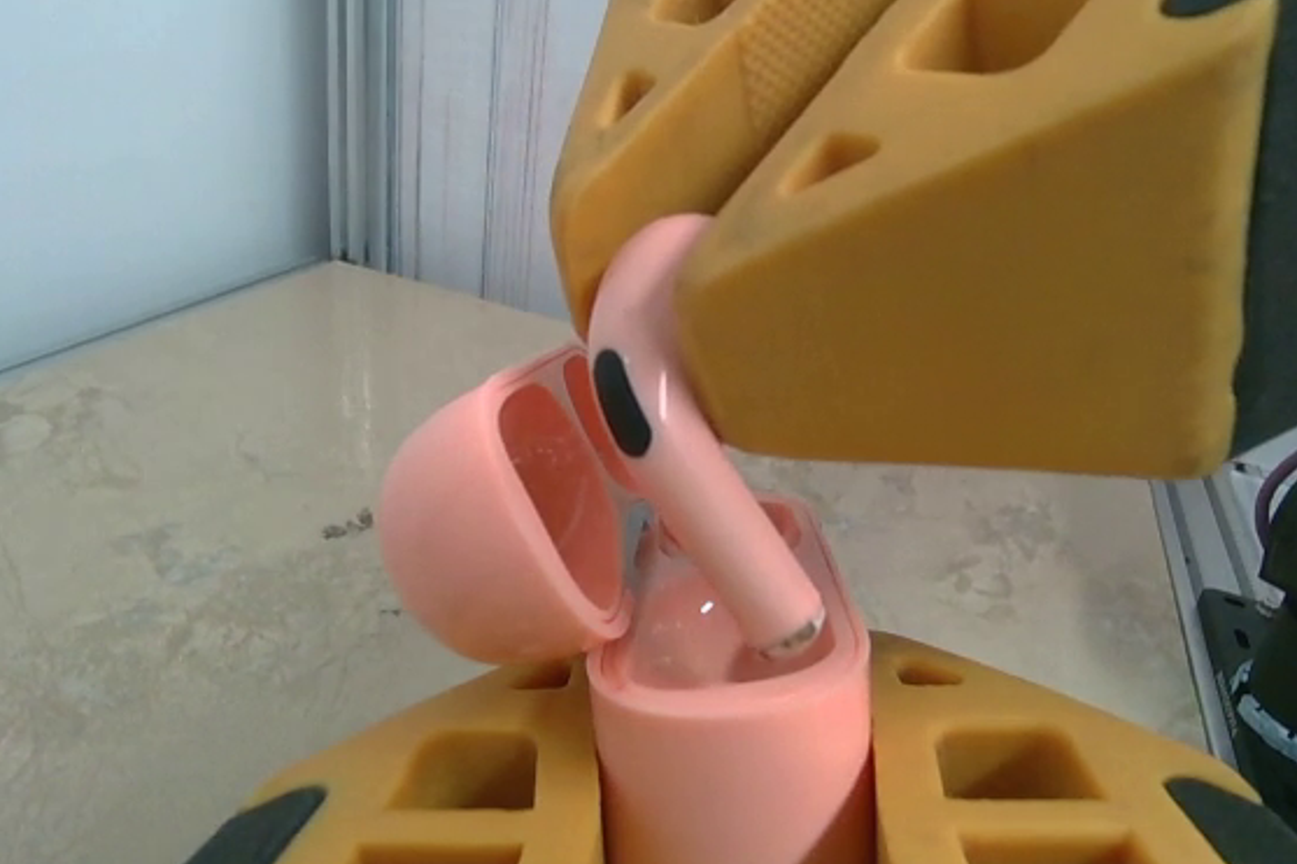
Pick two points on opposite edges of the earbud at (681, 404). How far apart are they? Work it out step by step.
Physical size: about 3.2 cm
Edges: (632, 238), (753, 647)
Size in pixels = sqrt((753 - 632)^2 + (647 - 238)^2) = 427 px
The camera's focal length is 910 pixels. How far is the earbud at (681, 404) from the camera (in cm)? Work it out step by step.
Distance = focal length * physical size / size in pixels = 910 * 3.2 / 427 = 6.8 cm
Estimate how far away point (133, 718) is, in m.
0.347
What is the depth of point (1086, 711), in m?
0.070
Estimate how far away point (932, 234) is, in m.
0.055
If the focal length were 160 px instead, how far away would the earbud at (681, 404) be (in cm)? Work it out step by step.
Distance = focal length * physical size / size in pixels = 160 * 3.2 / 427 = 1.2 cm
